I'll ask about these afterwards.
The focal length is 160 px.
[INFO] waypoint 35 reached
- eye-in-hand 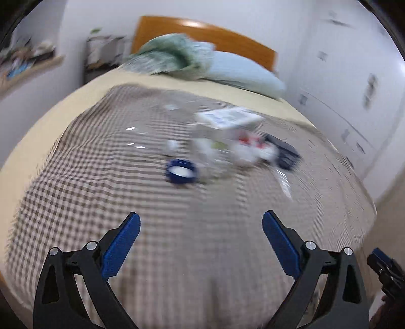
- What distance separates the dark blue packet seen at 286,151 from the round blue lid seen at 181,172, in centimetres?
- The distance is about 27.4 cm.
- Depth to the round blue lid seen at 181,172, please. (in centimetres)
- The camera is 25.6 cm from the round blue lid seen at 181,172.
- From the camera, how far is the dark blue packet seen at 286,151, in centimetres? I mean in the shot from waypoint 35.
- It's about 35.5 cm away.
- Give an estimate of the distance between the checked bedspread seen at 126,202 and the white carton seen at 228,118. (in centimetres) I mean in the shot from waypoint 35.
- The distance is about 25.2 cm.
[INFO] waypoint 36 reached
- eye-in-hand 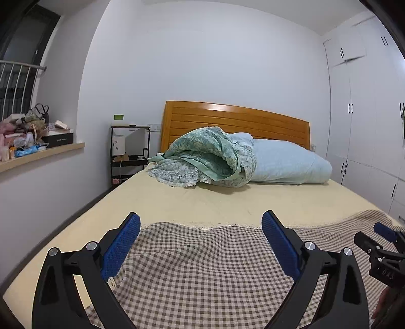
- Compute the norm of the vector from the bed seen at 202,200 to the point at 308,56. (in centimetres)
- Straight line: 229.7 cm.
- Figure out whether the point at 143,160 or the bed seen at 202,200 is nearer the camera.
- That's the bed seen at 202,200.
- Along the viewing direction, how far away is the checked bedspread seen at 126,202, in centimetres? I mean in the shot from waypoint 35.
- That's 19.8 cm.
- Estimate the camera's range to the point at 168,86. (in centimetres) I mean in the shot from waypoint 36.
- Roughly 148.2 cm from the viewpoint.
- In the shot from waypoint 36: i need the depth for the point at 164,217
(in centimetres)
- It's 49.5 cm away.
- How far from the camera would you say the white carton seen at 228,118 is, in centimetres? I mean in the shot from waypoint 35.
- The white carton seen at 228,118 sits about 31.6 cm away.
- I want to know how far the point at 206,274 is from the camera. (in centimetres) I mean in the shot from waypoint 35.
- It's about 15.7 cm away.
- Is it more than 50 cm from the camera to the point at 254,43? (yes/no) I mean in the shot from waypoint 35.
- Yes.
